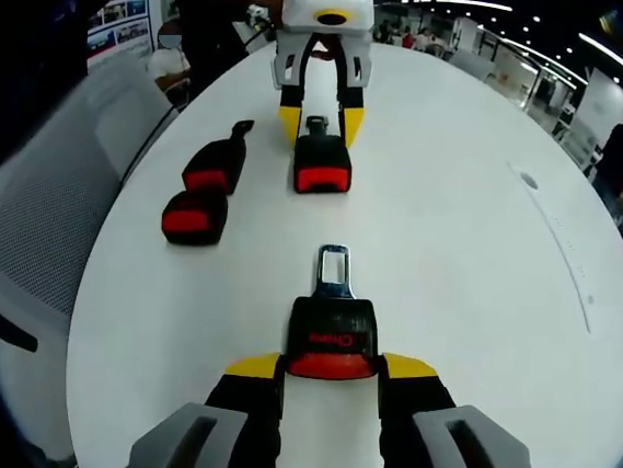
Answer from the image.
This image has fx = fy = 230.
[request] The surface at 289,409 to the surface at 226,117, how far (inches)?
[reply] Approximately 15.1 inches
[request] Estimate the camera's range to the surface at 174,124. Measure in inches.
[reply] Approximately 13.2 inches
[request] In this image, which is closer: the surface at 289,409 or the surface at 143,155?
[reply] The surface at 289,409
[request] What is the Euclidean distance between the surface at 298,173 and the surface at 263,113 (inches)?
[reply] Approximately 8.0 inches
